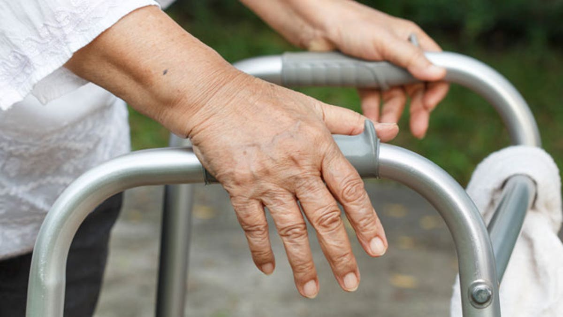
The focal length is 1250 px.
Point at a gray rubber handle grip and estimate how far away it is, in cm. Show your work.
Location: (352, 152)
Edges: (205, 176), (379, 147)
Apparent size = √((379 − 205)² + (176 − 147)²) = 176 px
True size ≈ 14.0 cm
Distance from the camera = focal length × true size ÷ apparent size = 1250 × 14.0 ÷ 176 = 99.4 cm
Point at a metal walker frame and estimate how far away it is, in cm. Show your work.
Location: (365, 159)
Edges: (42, 226), (538, 143)
Apparent size = √((538 − 42)² + (226 − 143)²) = 503 px
True size ≈ 39.8 cm
Distance from the camera = focal length × true size ÷ apparent size = 1250 × 39.8 ÷ 503 = 98.9 cm
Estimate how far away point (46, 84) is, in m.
1.024
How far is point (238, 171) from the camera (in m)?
0.971
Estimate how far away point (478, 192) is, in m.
1.216
